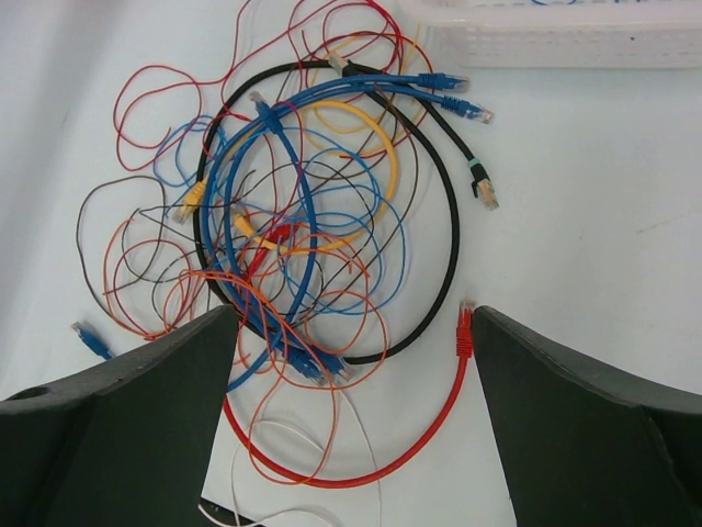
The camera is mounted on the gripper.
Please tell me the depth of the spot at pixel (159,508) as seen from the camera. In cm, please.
9.2 cm
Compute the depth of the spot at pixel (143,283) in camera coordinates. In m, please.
0.420 m
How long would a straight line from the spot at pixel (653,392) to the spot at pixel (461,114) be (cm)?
32.8 cm
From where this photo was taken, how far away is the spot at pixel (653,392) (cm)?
7.4 cm
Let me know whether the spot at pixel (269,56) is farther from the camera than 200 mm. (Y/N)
Y
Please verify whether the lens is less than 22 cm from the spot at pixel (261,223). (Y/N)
N
